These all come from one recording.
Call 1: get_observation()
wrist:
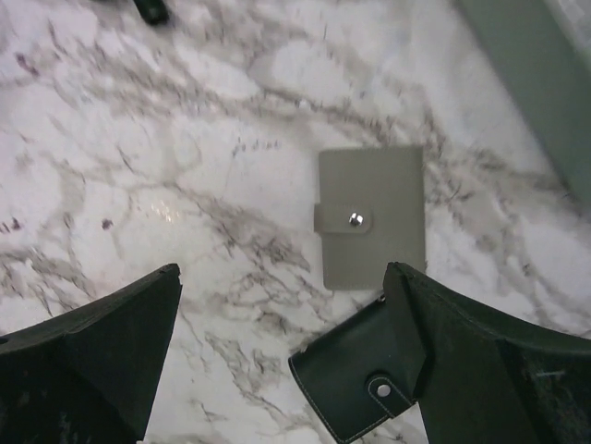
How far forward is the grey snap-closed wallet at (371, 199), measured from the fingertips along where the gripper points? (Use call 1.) 4.1 in.
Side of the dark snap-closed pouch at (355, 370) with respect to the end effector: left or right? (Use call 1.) Right.
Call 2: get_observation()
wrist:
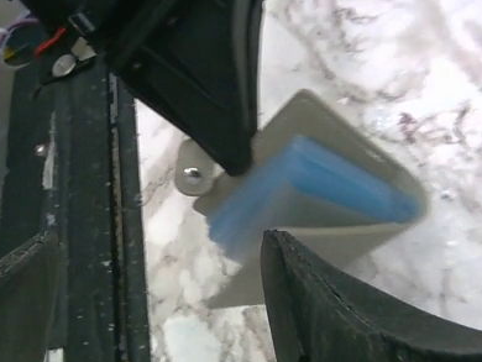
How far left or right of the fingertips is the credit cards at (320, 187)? Right 2.6 in.
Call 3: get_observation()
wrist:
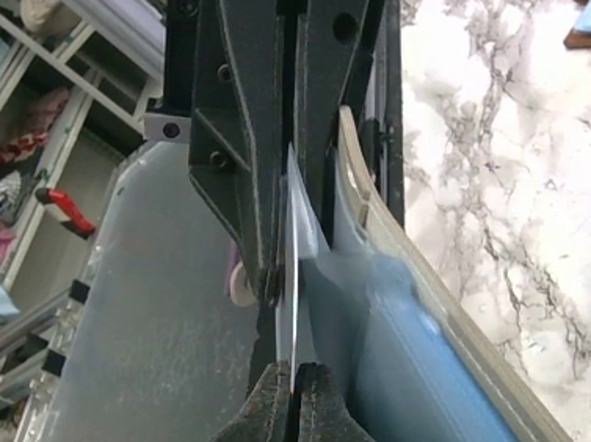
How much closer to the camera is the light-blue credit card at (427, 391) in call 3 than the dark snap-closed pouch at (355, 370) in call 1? 6.1 in.
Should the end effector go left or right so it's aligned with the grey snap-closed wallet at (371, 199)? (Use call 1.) Right.
